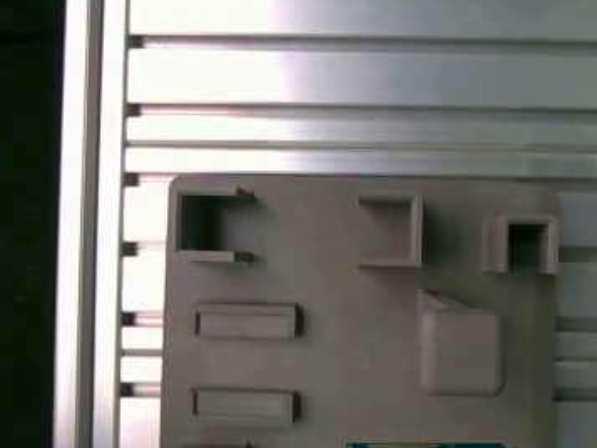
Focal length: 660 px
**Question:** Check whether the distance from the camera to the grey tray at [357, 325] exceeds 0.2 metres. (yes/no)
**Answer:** Yes.

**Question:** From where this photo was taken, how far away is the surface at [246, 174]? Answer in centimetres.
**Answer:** Roughly 38.3 centimetres.

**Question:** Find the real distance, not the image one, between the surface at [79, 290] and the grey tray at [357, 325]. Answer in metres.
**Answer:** Roughly 0.159 metres.

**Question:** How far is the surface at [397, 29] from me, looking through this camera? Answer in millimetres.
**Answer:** Roughly 379 millimetres.

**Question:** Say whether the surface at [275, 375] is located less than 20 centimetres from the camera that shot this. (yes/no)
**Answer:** No.

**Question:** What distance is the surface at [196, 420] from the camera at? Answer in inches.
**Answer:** Roughly 14.4 inches.

